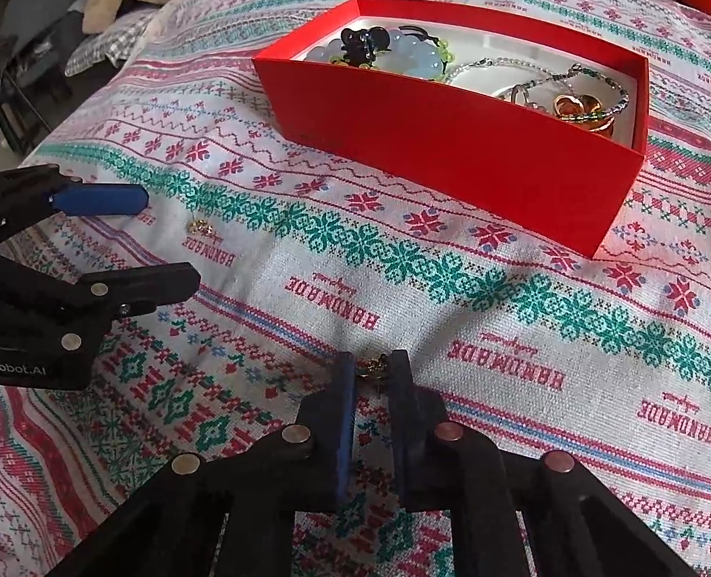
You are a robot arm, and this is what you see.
| 3D distance between the surface at (442, 270) and the knitted cloth at (561, 346) | 2 inches |
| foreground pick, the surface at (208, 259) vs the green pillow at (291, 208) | Not found |
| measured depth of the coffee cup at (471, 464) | Not in view |
| the surface at (516, 70) distance to camera | 6 inches |
